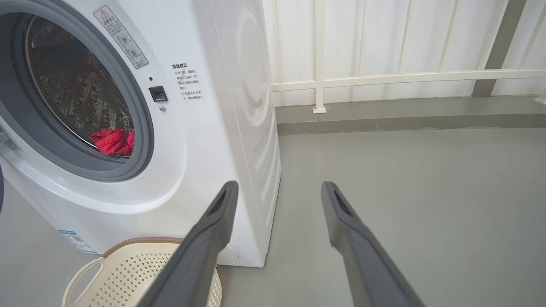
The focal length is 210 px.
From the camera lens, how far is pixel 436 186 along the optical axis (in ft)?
2.272

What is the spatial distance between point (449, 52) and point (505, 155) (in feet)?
1.869

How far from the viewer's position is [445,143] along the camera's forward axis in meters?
0.887

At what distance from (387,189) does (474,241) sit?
0.865 ft

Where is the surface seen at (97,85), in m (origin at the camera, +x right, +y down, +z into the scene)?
(-0.549, -0.270, 0.642)

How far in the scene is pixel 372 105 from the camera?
115.2 cm

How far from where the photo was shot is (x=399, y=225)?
23.29 inches

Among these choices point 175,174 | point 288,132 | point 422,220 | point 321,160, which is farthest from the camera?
point 288,132

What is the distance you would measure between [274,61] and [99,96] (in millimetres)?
784

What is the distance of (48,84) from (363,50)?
3.869ft

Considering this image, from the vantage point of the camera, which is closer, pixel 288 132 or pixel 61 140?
pixel 61 140

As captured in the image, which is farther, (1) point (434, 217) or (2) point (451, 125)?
(2) point (451, 125)

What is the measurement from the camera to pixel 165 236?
0.492 metres

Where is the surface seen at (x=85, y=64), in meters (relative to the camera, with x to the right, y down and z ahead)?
(-0.553, -0.317, 0.598)

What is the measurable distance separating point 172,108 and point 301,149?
0.757 metres

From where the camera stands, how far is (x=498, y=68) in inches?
38.40

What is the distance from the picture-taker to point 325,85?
1.098 m

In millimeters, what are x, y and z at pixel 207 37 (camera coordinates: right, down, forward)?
(-77, -161, 249)

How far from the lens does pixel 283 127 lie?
1.131 m

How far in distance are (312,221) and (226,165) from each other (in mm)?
404

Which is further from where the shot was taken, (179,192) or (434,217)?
(434,217)

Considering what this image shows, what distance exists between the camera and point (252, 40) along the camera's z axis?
443mm

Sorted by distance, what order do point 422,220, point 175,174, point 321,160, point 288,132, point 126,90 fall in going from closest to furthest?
point 126,90, point 175,174, point 422,220, point 321,160, point 288,132
